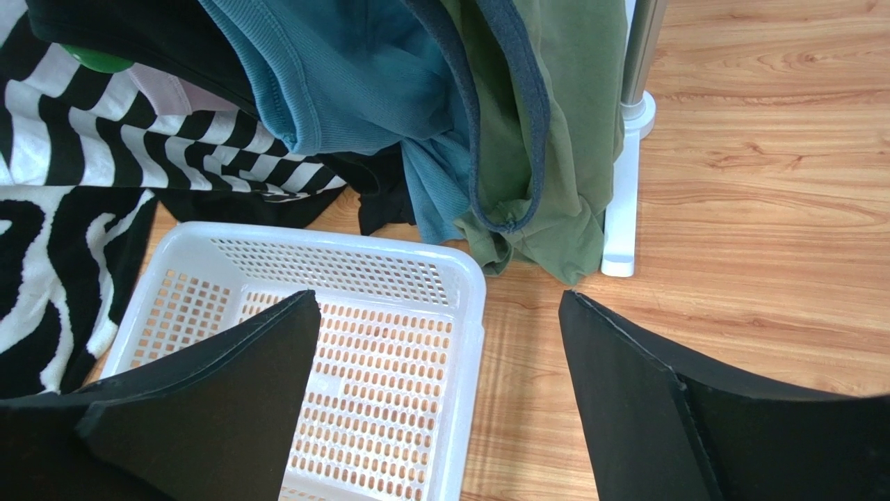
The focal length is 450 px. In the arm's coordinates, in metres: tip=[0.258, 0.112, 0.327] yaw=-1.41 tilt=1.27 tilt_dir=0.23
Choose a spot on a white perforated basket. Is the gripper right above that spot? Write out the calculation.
White perforated basket: pixel (381, 439)
Spot straight below the gripper: (513, 385)
Error right in the image ≈ -0.131 m
Error up in the image ≈ -0.049 m
Image right, in the arm's axes = (cos(yaw), sin(yaw)) = (cos(-1.41), sin(-1.41)) = (0.160, -0.987)
Image up, in the arm's axes = (-sin(yaw), cos(yaw)) = (0.987, 0.160)
Move = error right · image right + error up · image up = -0.131 · (0.160, -0.987) + (-0.049) · (0.987, 0.160) = (-0.069, 0.121) m
New position = tip + move = (0.258, 0.112) + (-0.069, 0.121) = (0.189, 0.233) m
Distance to move = √((-0.069)² + 0.121²) = 0.139 m
Lined up (within 0.02 m)? 0.139 ≥ 0.02, so no
